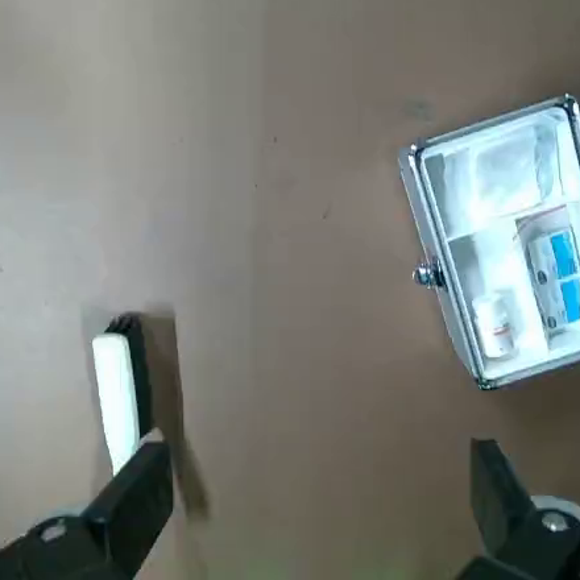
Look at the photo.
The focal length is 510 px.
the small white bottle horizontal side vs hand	Right.
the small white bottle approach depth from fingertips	0.348 metres.
